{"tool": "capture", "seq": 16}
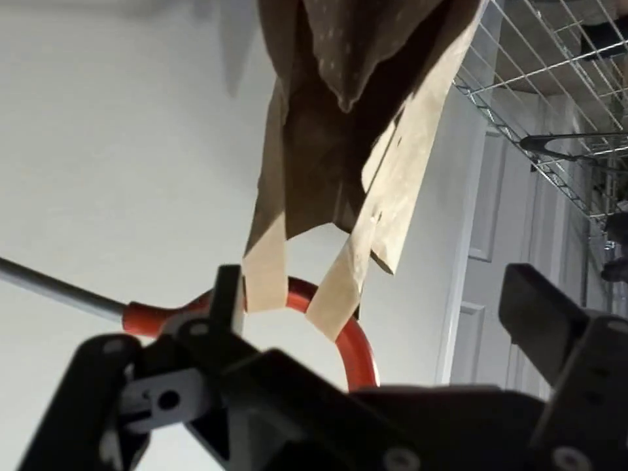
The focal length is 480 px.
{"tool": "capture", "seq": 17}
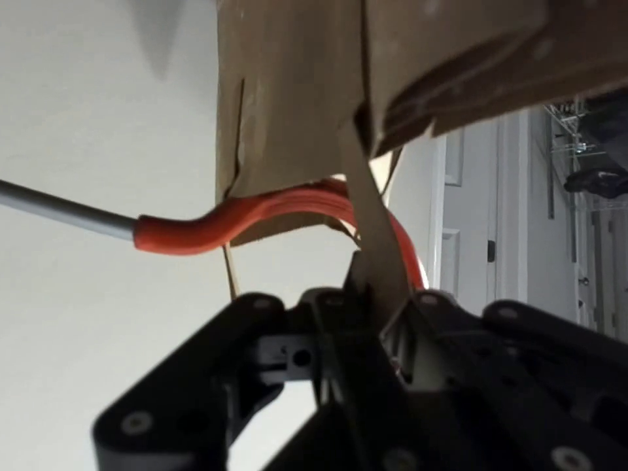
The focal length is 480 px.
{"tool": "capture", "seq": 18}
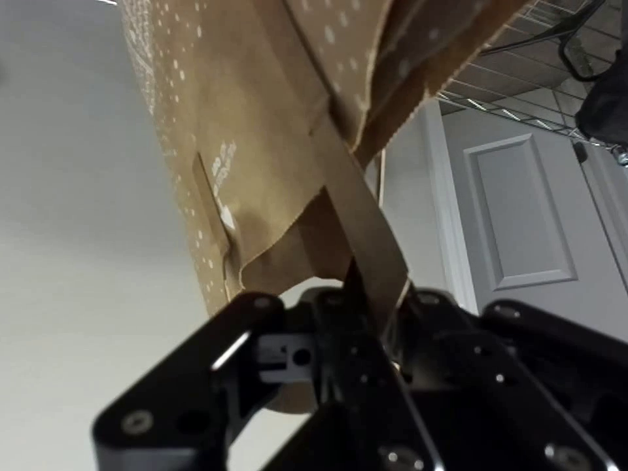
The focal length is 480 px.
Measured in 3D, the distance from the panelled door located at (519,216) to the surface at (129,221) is 1.455 meters.
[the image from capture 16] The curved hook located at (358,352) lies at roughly 0.234 meters from the camera.
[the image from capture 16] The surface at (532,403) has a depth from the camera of 0.095 meters.
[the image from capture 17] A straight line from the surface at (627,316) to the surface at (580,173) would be 1.493 meters long.
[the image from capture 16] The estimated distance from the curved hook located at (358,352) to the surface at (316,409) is 0.156 meters.
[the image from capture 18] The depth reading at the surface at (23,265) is 0.503 meters.
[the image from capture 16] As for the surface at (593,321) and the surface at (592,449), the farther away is the surface at (593,321).
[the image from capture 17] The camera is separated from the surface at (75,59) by 0.444 meters.
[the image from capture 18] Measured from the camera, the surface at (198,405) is 0.088 meters away.
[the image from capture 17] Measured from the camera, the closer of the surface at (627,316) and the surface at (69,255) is the surface at (69,255).
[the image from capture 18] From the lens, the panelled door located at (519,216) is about 1.700 meters away.
